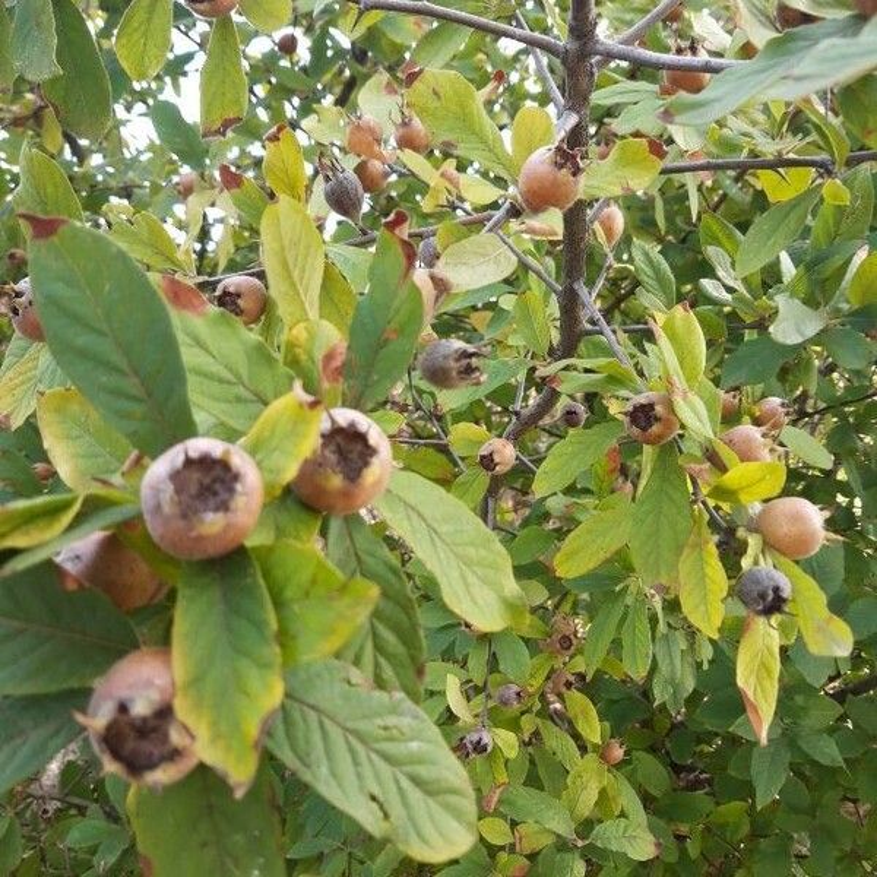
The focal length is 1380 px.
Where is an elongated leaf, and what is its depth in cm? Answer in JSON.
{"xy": [111, 333], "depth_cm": 47.0}
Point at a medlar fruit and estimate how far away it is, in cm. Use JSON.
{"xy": [139, 721], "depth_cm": 42.2}
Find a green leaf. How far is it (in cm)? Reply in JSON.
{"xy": [227, 664], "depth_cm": 42.4}
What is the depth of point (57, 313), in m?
0.470
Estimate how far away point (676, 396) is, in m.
0.616
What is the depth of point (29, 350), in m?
0.692
